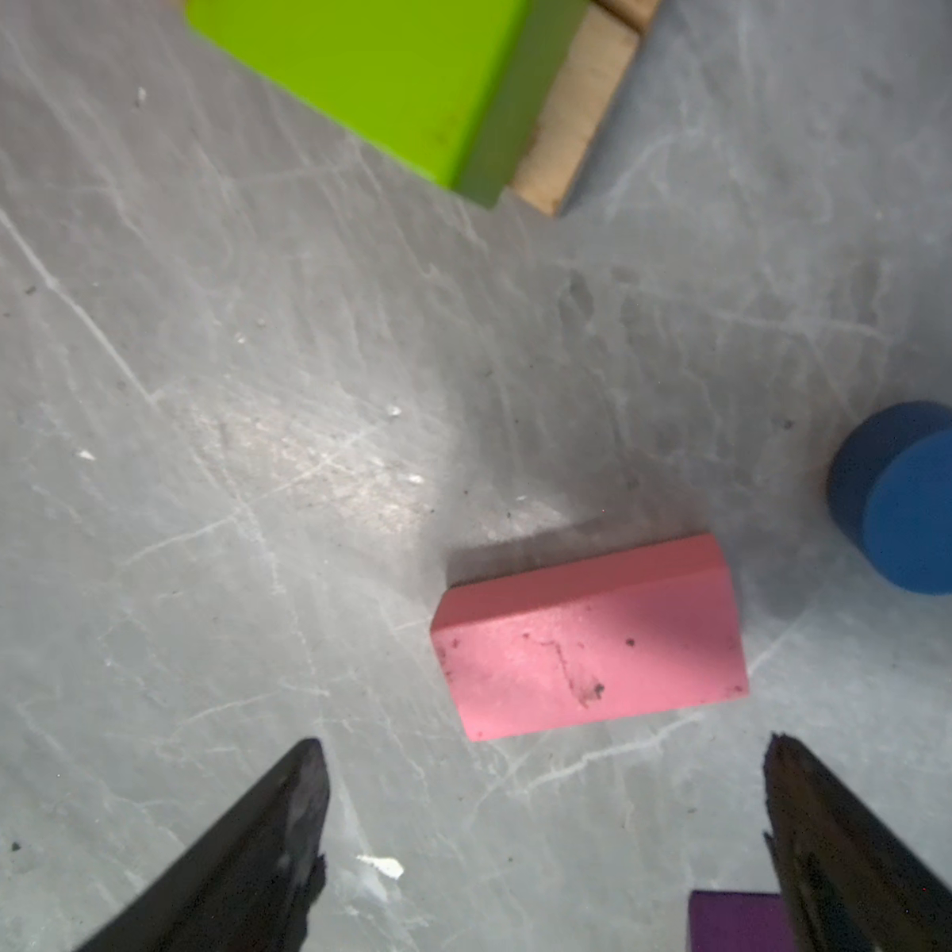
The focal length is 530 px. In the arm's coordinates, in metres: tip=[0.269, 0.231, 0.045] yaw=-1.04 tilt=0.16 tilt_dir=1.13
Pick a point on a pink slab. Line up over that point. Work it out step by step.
Pink slab: pixel (589, 648)
Spot straight below the gripper: (549, 693)
Error right in the image ~ 0.008 m
Error up in the image ~ 0.010 m
Image right, in the arm's axes = (cos(yaw), sin(yaw)) = (cos(-1.04), sin(-1.04)) = (0.506, -0.862)
Image up, in the arm's axes = (-sin(yaw), cos(yaw)) = (0.862, 0.506)
Move = error right * image right + error up * image up = 0.008 * (0.506, -0.862) + 0.010 * (0.862, 0.506) = (0.013, -0.002) m
New position = tip + move = (0.269, 0.231) + (0.013, -0.002) = (0.282, 0.229) m
Length of the move = sqrt(0.013**2 + (-0.002)**2) = 0.013 m
Lined up before moving (within 0.02 m)? 0.013 < 0.02, so yes
